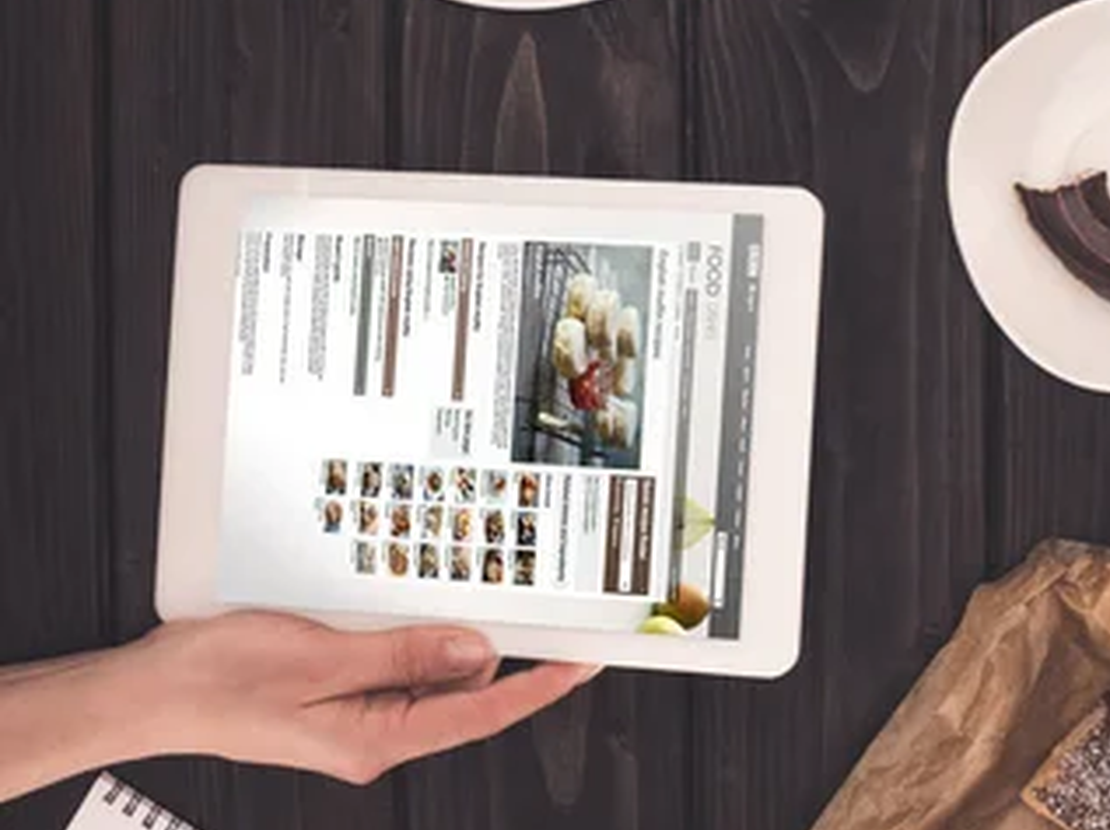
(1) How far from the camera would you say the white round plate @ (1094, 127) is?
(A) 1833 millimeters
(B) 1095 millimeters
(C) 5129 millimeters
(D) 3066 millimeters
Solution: B
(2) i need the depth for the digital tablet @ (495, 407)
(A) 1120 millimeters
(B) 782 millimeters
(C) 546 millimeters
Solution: A
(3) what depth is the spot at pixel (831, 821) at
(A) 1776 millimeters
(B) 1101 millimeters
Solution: B
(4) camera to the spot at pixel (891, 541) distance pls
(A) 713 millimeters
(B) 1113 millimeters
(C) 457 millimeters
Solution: B
